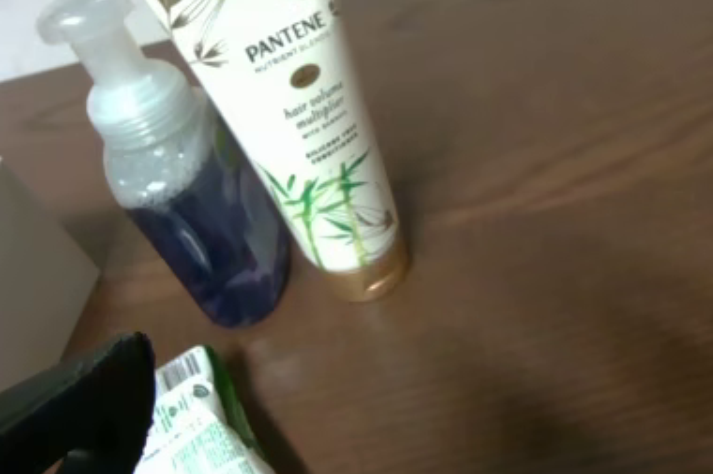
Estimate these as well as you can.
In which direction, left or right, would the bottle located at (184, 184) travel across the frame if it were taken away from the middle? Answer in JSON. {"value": "left"}
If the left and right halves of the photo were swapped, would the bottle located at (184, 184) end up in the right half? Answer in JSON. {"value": "yes"}
